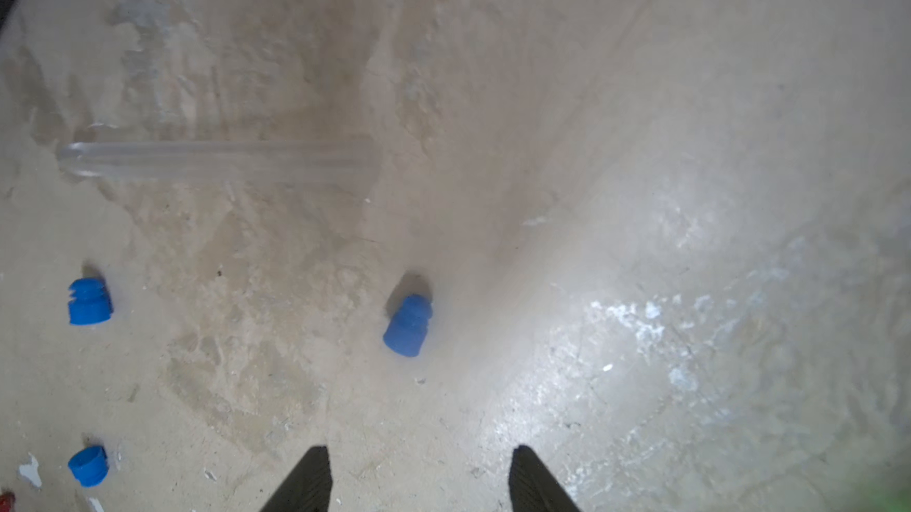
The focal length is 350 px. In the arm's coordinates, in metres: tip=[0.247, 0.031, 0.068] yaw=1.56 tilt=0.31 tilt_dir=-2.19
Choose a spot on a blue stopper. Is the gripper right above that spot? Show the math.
Blue stopper: at (404, 338)
Where the gripper would land: (455, 354)
Gap right in the picture ≈ -0.017 m
Gap up in the picture ≈ 0.013 m
Picture right, in the arm's axes = (cos(yaw), sin(yaw)) = (cos(1.56), sin(1.56)) = (0.011, 1.000)
Picture up, in the arm's axes = (-sin(yaw), cos(yaw)) = (-1.000, 0.011)
Move = gap right × picture right + gap up × picture up = -0.017 × (0.011, 1.000) + 0.013 × (-1.000, 0.011) = (-0.013, -0.017) m
Goal = tip + move = (0.247, 0.031) + (-0.013, -0.017) = (0.234, 0.014) m
Distance to move = √((-0.013)² + (-0.017)²) = 0.021 m
Lined up (within 0.02 m)? 0.021 ≥ 0.02, so no
